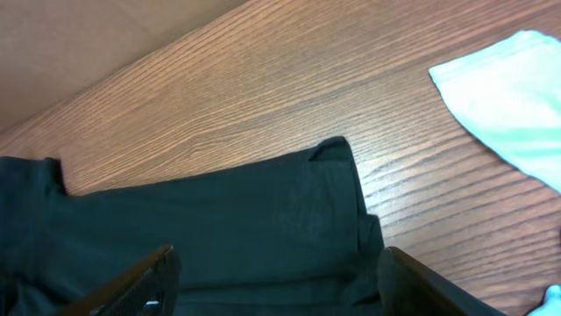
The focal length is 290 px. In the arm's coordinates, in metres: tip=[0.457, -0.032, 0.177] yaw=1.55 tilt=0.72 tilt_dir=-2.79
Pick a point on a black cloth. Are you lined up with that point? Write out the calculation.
Black cloth: pixel (266, 224)
Going straight down, the gripper lands at: (339, 238)
Error right in the image ≈ -0.073 m
Error up in the image ≈ 0.013 m
Image right, in the arm's axes = (cos(yaw), sin(yaw)) = (cos(1.55), sin(1.55)) = (0.021, 1.000)
Image up, in the arm's axes = (-sin(yaw), cos(yaw)) = (-1.000, 0.021)
Move = error right × image right + error up × image up = -0.073 × (0.021, 1.000) + 0.013 × (-1.000, 0.021) = (-0.015, -0.073) m
Goal = tip + move = (0.457, -0.032) + (-0.015, -0.073) = (0.442, -0.105) m
Length of the move = √((-0.015)² + (-0.073)²) = 0.075 m
Lined up (within 0.02 m)? 0.075 ≥ 0.02, so no
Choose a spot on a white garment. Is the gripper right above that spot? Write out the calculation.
White garment: pixel (500, 83)
Going straight down, the gripper lands at: (339, 238)
Error right in the image ≈ 0.143 m
Error up in the image ≈ 0.130 m
Image right, in the arm's axes = (cos(yaw), sin(yaw)) = (cos(1.55), sin(1.55)) = (0.021, 1.000)
Image up, in the arm's axes = (-sin(yaw), cos(yaw)) = (-1.000, 0.021)
Move = error right × image right + error up × image up = 0.143 × (0.021, 1.000) + 0.130 × (-1.000, 0.021) = (-0.127, 0.146) m
Goal = tip + move = (0.457, -0.032) + (-0.127, 0.146) = (0.330, 0.114) m
Length of the move = √((-0.127)² + 0.146²) = 0.194 m
Lined up (within 0.02 m)? 0.194 ≥ 0.02, so no
